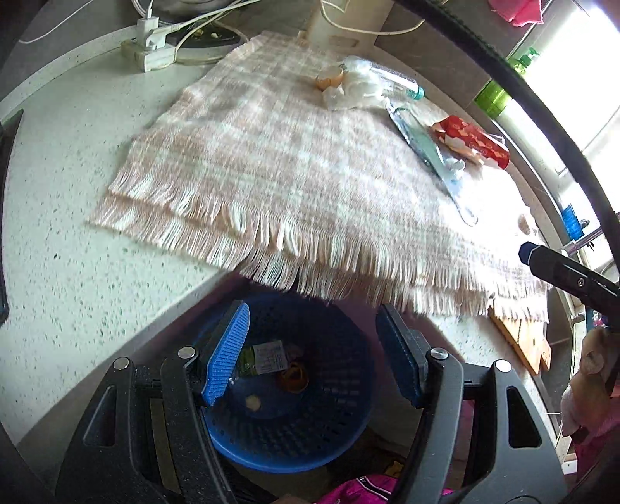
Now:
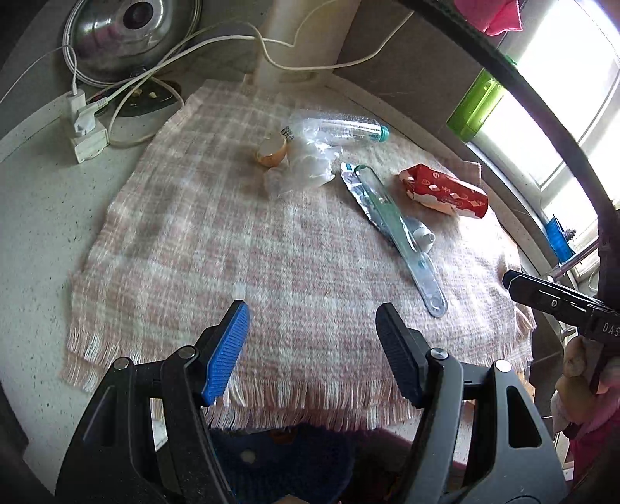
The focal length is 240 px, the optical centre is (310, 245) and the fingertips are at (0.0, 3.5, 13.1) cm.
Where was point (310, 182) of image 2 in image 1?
[363, 100]
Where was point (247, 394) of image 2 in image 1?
[301, 242]
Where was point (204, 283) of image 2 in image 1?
[273, 145]
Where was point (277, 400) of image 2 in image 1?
[329, 256]
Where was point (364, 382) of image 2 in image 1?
[411, 257]
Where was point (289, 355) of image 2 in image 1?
[346, 211]
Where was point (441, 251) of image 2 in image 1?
[469, 185]
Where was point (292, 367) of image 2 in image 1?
[348, 224]
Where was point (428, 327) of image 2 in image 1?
[461, 230]
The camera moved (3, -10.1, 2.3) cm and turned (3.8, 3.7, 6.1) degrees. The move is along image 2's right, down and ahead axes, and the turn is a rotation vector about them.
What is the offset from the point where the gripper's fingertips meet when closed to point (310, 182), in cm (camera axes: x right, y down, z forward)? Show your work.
In image 1: (363, 100)
Lens distortion: too large to triangulate
Depth by eye ~ 23.1 cm
Right of the camera ~ -0.1 cm
Down from the camera ~ -6.2 cm
Offset = (right, down, depth) - fingertips = (-0.1, -6.2, 23.1) - (0.0, 3.5, 13.1) = (-0.1, -9.7, 10.0) cm
Between the fingers? no
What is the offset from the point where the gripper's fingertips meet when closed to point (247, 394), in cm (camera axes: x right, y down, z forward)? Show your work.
In image 1: (301, 242)
Lens distortion: too large to triangulate
Depth by eye ~ 15.0 cm
Right of the camera ~ -4.8 cm
Down from the camera ~ 11.2 cm
Offset = (right, down, depth) - fingertips = (-4.8, 11.2, 15.0) - (0.0, 3.5, 13.1) = (-4.8, 7.7, 1.9) cm
Between the fingers? no
